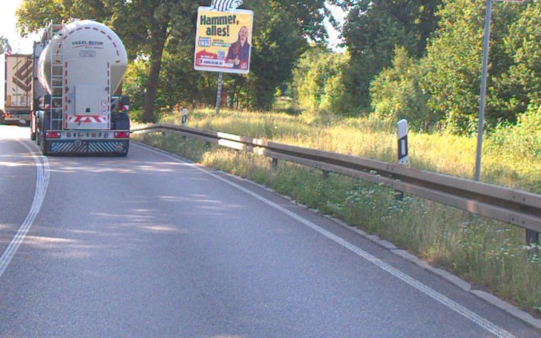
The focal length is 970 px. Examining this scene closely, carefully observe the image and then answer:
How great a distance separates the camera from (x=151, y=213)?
44.9 ft

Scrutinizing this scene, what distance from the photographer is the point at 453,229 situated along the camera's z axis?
10448 mm

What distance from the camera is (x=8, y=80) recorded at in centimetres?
5406

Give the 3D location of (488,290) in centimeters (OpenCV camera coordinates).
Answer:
(178, 94, 825)

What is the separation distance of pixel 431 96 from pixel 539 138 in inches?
497

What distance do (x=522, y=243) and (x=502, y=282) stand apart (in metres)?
1.41

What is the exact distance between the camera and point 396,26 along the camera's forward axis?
64.9 metres

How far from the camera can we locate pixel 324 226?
1258cm

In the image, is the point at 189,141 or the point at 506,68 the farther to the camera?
the point at 506,68

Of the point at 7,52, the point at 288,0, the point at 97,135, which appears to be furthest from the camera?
the point at 288,0

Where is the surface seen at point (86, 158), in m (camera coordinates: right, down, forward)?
(-5.08, -0.27, 26.54)

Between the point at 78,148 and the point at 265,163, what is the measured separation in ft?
27.2

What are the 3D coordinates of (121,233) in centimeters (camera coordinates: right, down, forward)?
(-177, 73, 1154)

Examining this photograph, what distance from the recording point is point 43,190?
16734 mm

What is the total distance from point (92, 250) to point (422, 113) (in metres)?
35.6

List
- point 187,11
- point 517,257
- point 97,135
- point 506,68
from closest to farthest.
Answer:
point 517,257
point 97,135
point 506,68
point 187,11

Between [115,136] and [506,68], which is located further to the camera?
[506,68]

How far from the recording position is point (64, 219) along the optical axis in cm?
1263

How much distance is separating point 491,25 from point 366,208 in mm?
24497

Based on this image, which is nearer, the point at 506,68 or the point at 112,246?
the point at 112,246

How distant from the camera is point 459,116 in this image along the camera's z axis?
121 feet

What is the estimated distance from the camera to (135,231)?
38.0 feet

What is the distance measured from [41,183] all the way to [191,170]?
519 cm
